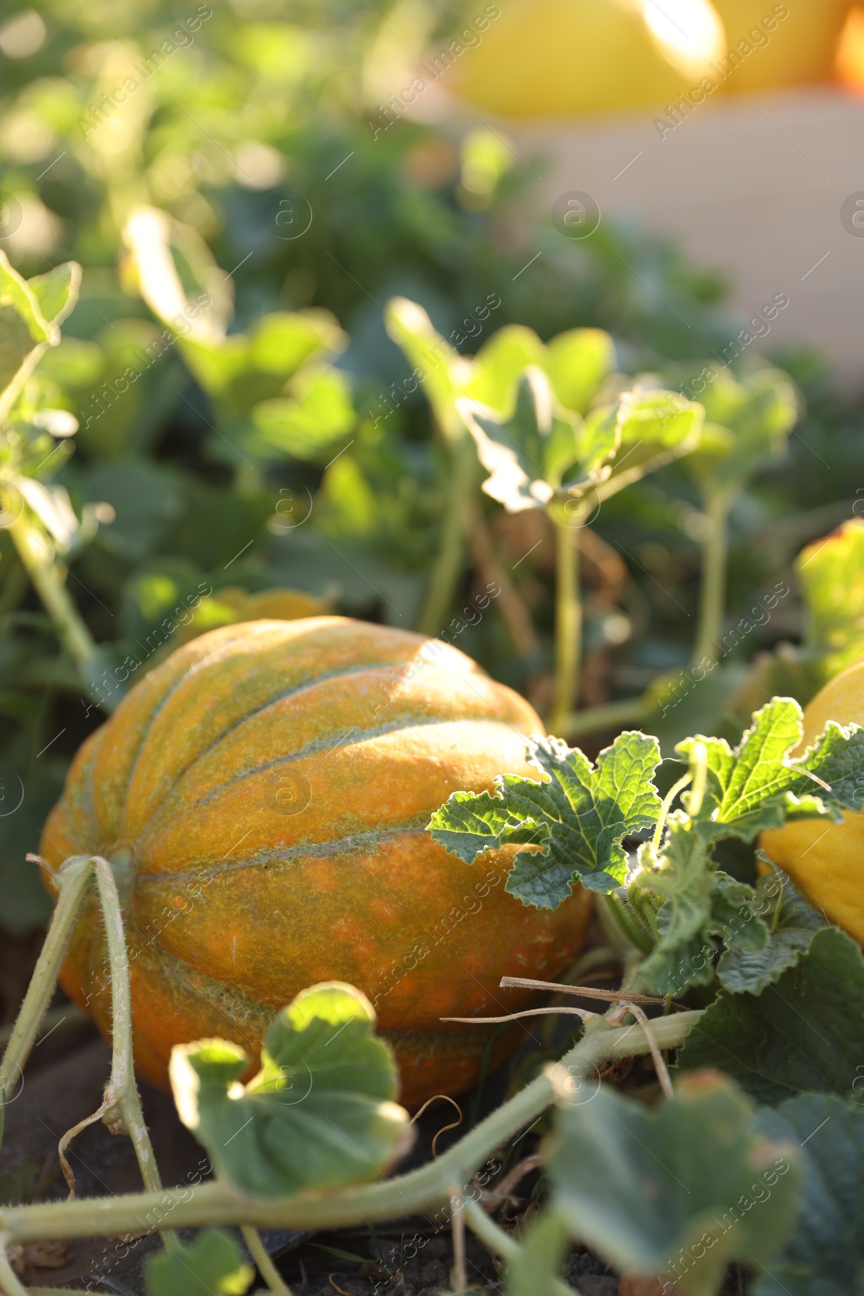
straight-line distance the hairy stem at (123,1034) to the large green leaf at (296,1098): 6.9 cm.
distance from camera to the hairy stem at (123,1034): 51.2 cm.
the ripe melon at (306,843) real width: 17.3 cm.
